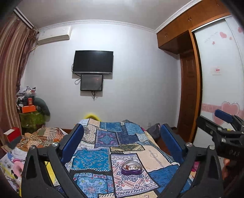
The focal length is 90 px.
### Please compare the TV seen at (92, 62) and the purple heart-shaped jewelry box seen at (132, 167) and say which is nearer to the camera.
the purple heart-shaped jewelry box

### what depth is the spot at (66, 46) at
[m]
1.44 m

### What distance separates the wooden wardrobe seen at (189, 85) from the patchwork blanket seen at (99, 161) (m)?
2.24 m

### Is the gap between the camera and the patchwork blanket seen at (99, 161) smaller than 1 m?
yes

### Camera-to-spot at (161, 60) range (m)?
1.94 m

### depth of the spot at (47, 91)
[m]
1.41 m

